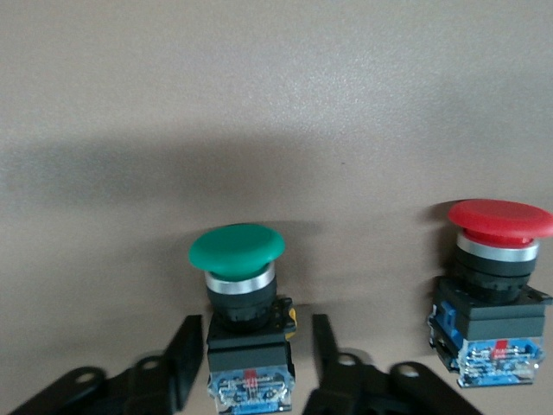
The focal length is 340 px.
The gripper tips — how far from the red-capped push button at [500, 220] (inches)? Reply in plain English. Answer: That's about 4.6 in.
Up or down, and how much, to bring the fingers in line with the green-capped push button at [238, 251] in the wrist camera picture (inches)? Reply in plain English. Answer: Target offset 1.9 in up.
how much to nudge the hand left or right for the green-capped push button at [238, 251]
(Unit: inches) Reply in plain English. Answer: 0.2 in to the left.
